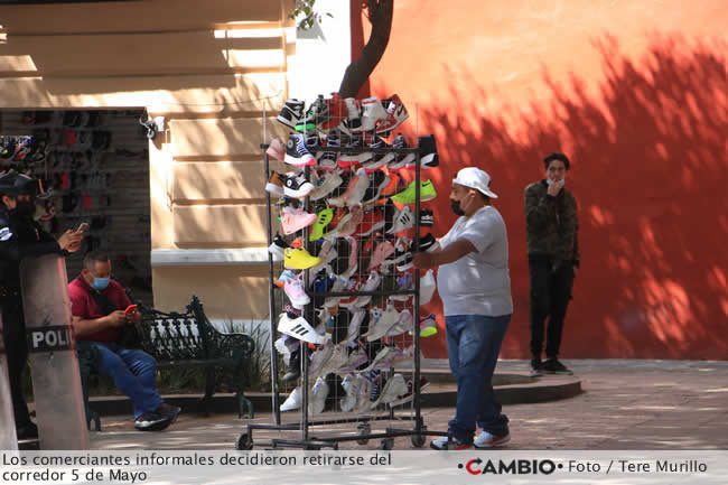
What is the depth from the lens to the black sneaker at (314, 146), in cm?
1493.6
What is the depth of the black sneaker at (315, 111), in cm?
1515.3
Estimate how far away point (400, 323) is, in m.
15.717
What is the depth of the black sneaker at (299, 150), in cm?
1480.9
